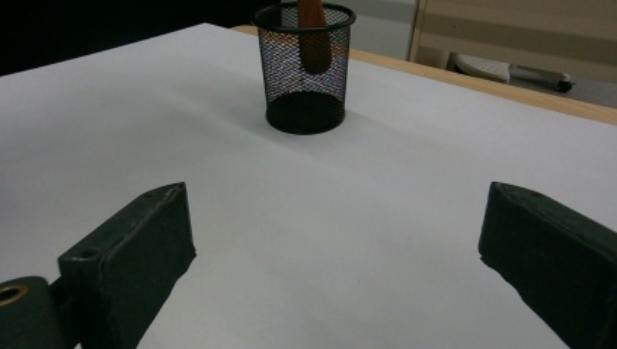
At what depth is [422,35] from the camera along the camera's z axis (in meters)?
1.39

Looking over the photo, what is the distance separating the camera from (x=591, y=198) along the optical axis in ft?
0.76

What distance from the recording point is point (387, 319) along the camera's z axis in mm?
165

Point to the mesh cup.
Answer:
[304,69]

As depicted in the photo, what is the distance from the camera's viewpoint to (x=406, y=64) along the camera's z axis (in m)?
0.49

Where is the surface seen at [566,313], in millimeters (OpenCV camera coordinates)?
(54, 29, 66)

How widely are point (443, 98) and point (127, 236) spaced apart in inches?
14.41

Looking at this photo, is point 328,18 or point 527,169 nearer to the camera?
point 527,169

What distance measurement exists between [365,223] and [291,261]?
0.06 m

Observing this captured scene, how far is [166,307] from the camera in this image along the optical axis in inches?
6.77

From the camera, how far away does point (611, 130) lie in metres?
0.30

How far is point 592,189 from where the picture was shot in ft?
0.78

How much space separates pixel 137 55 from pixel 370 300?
49.8 cm

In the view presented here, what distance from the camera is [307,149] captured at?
28.6cm

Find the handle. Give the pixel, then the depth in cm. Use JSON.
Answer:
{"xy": [313, 38], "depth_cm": 25.0}

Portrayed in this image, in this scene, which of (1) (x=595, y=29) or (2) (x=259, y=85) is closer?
(2) (x=259, y=85)

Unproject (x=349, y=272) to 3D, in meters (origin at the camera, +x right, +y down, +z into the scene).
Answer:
(0.025, 0.058, 0.187)

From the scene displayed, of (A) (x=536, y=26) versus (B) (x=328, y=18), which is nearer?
(B) (x=328, y=18)

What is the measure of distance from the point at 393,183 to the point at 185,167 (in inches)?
6.77
